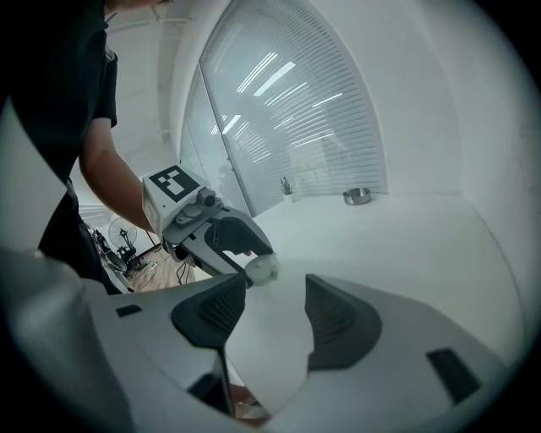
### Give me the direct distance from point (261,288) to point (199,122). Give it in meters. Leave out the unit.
1.864

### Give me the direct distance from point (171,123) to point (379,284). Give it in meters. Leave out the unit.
4.516

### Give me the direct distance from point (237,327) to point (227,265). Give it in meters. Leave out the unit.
0.120

